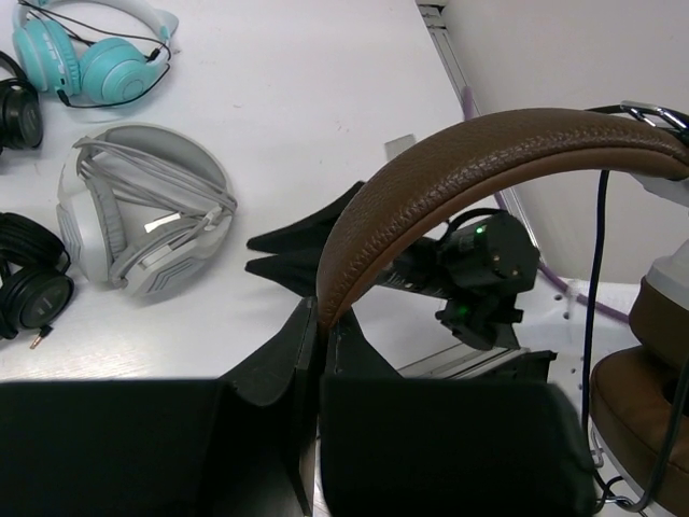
Measured from the camera, the farther of point (44, 137) and point (321, 221) is point (44, 137).
Depth comparison of point (127, 400) and point (526, 245): the farther is point (526, 245).
The straight-line distance between point (526, 245) and point (73, 139) is 54.8 cm.
Point (487, 269) and point (44, 137) sit about 54.5 cm from each other.
Between point (630, 303) and point (73, 139), the one closer to the camera is point (630, 303).
In the real scene, point (321, 221) and point (127, 400) are separated by 33.8 cm, point to point.
